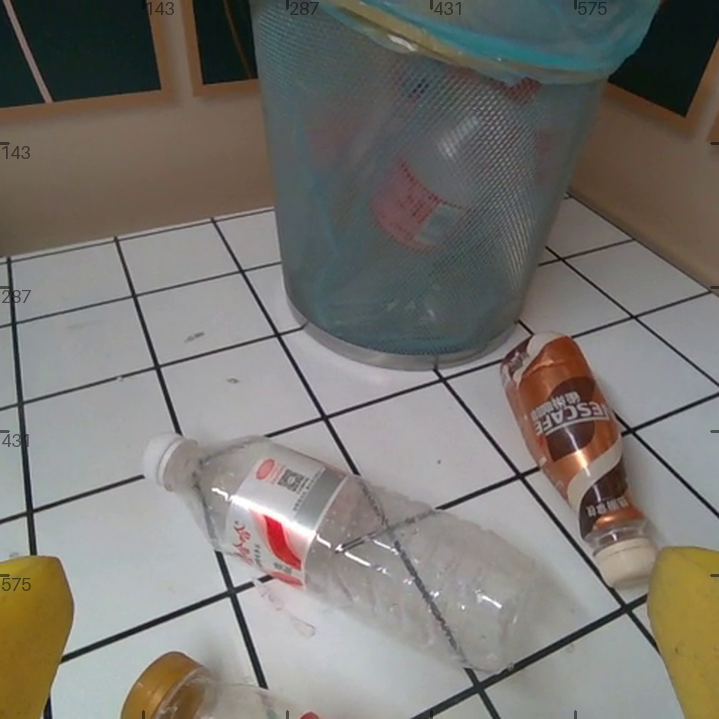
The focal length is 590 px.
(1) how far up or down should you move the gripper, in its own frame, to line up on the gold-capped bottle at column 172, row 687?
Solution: 16.7cm down
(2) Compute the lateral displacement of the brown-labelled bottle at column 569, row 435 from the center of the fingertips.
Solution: 13.5cm to the right
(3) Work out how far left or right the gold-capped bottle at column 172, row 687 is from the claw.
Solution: 7.7cm to the left
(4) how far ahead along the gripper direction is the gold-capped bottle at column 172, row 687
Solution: 9.8cm
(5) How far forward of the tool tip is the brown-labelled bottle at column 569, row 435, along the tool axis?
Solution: 23.6cm
